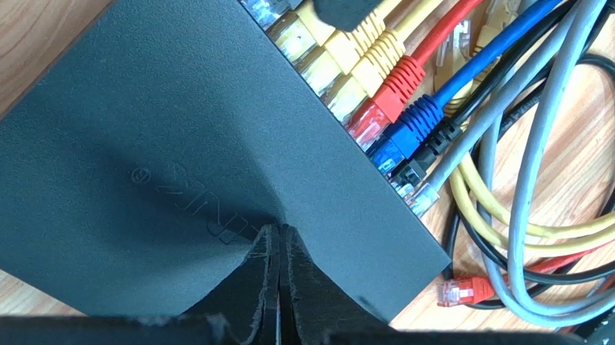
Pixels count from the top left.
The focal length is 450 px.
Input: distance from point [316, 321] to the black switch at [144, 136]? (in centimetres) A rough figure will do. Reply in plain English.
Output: That's roughly 8 centimetres.
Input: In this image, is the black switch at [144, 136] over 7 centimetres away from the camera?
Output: yes
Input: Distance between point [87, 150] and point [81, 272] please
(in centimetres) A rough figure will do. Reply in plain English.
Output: I'd say 4 centimetres.
